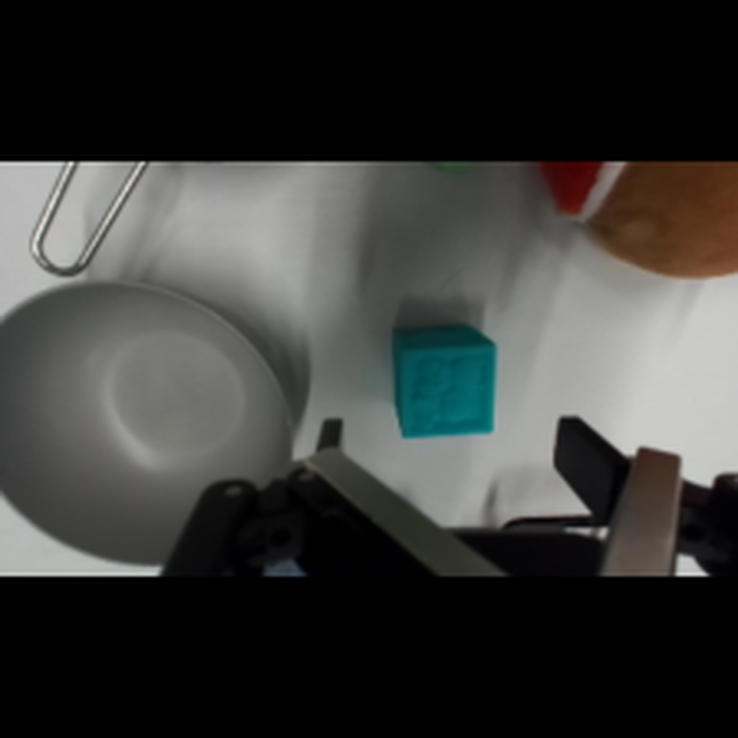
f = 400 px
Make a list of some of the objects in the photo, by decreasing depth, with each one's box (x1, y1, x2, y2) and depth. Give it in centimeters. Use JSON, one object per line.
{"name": "gray bowl", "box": [0, 283, 293, 567], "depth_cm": 27.2}
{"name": "teal cube block", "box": [392, 326, 497, 438], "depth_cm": 23.3}
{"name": "brown round object", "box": [590, 161, 738, 277], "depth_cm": 19.5}

